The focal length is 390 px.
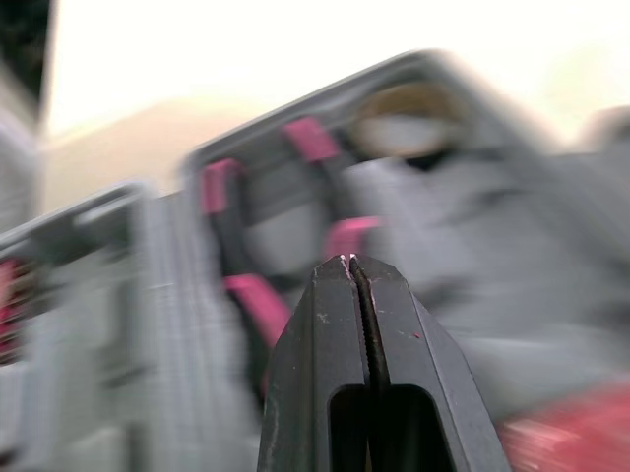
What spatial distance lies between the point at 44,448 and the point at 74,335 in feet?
0.12

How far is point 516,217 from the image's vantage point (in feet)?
0.38

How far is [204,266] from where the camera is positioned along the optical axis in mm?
133

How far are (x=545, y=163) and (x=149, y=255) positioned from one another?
13.3 cm

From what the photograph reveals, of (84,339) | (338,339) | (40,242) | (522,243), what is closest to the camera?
(338,339)

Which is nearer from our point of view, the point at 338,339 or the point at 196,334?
the point at 338,339

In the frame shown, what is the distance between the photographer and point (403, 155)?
5.44 inches

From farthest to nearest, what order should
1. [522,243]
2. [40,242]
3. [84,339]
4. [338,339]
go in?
1. [40,242]
2. [84,339]
3. [522,243]
4. [338,339]

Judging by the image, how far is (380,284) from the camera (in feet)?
0.24

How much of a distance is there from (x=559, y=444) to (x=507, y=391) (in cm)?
1.4

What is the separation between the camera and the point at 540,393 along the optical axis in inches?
3.41

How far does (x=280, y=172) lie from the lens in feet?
0.51

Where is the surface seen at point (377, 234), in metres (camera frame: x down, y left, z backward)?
(-0.001, -0.019, -0.121)

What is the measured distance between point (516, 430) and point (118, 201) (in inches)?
6.08

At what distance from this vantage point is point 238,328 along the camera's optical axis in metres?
0.12

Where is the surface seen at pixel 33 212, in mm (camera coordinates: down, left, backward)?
(-12, 144, -194)

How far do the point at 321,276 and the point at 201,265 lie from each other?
7.0 centimetres

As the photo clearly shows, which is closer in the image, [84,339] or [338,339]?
[338,339]

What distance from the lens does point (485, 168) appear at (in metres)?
0.13

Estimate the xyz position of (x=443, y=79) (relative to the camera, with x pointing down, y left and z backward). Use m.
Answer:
(-0.061, -0.050, -0.148)

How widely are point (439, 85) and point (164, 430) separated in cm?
14.9

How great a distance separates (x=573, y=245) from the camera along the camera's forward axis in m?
0.10

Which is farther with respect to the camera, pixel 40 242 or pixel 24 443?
pixel 40 242
